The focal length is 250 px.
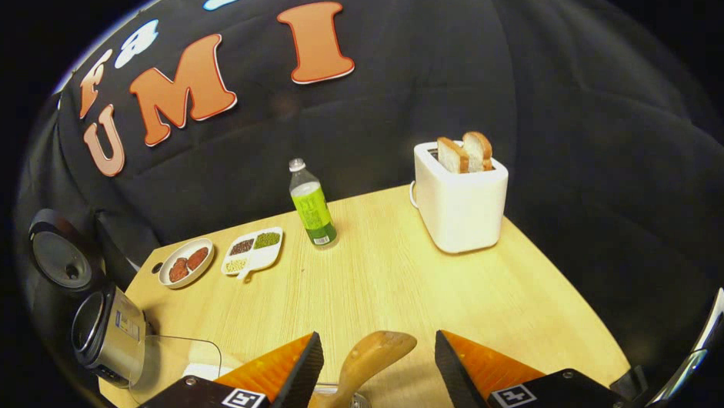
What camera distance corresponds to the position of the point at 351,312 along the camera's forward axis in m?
0.345

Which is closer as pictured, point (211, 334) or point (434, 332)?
point (434, 332)

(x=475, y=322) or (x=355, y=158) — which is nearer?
(x=475, y=322)

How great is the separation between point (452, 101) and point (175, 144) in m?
0.837

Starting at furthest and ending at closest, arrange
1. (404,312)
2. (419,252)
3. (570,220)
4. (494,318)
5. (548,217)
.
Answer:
(548,217)
(570,220)
(419,252)
(404,312)
(494,318)

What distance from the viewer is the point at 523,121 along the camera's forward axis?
1.957 ft

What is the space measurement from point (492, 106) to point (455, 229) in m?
0.526

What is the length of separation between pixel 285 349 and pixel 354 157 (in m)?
0.635

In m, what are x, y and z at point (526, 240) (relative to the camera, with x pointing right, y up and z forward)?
(0.315, -0.072, 0.391)

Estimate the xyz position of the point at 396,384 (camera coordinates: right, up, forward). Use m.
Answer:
(0.038, -0.242, 0.216)

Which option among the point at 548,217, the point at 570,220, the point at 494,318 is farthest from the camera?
the point at 548,217

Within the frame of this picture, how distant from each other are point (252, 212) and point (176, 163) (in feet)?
1.076

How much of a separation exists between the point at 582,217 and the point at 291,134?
85.4 centimetres

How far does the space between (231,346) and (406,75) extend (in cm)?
79.6

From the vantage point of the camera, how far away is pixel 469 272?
36.4cm

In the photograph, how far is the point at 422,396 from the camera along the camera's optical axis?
19.3 cm

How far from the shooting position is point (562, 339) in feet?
0.631

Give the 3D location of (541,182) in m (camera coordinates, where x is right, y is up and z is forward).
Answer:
(0.545, 0.093, 0.609)

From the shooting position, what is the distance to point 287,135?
2.100 feet

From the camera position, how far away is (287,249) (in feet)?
1.810

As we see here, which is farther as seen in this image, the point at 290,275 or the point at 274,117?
the point at 274,117

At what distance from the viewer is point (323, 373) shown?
24.9cm

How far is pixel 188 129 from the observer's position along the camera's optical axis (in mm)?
565
